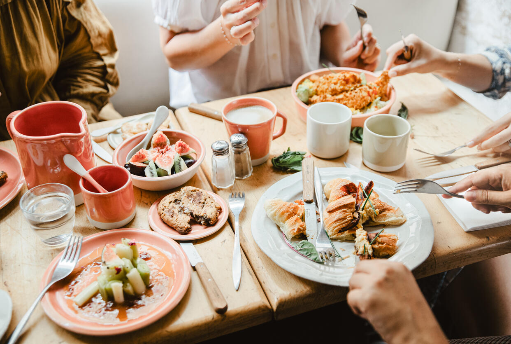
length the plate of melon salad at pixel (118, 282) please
0.203 m

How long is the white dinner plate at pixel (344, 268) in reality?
0.265 m

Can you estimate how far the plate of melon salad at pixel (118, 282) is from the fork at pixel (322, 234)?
0.297 m

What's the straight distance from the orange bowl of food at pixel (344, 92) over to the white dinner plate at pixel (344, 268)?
0.488 m

